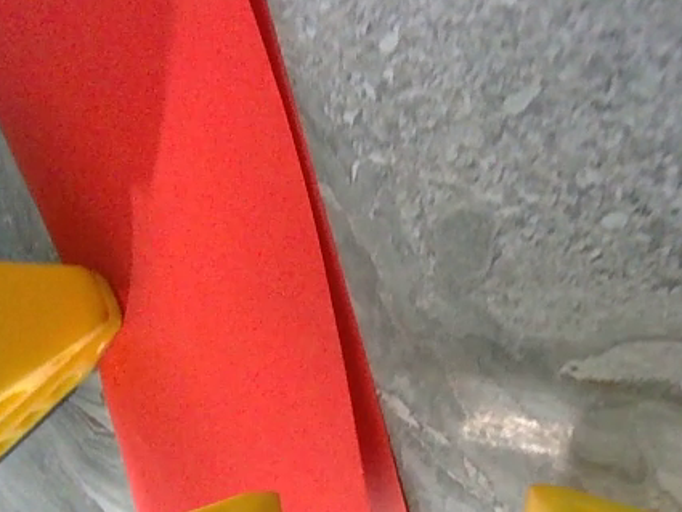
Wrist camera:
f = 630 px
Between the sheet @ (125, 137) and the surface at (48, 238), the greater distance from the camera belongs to the surface at (48, 238).
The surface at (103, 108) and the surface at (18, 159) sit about 47mm from each other.
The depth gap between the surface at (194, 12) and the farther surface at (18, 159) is 58mm.
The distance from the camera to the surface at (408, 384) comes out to 111mm.
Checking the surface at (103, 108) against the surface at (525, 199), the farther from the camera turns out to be the surface at (103, 108).
